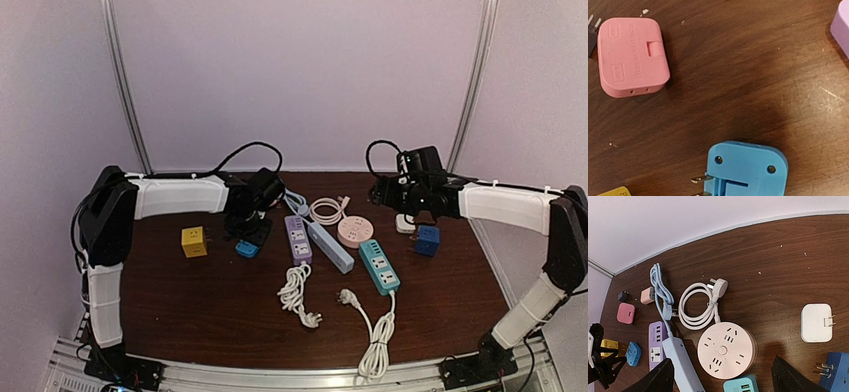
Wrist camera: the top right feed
How distant is the blue plug at column 745, row 185 from the spot at column 648, row 3? Measure in cm. Just the number.
19.5

Let me know the depth of the blue plug at column 745, row 185. Measure in cm. Just the number.
12.6

For this image, is the spot at column 725, row 127 less than 28 centimetres away from the camera?
yes

What is the Euclidean distance between the spot at column 687, row 45 and the spot at column 709, row 60? Measure in cm. Just the number.
2.5

Estimate the camera's range to the spot at column 590, row 64. Measure in cm. Just the number.
22.3

For this image, is the spot at column 756, row 9 less than 9.4 centimetres away from the camera?
no

Depth check: which is nearer the camera, the spot at column 709, row 60 or the spot at column 648, row 3?
spot at column 709, row 60

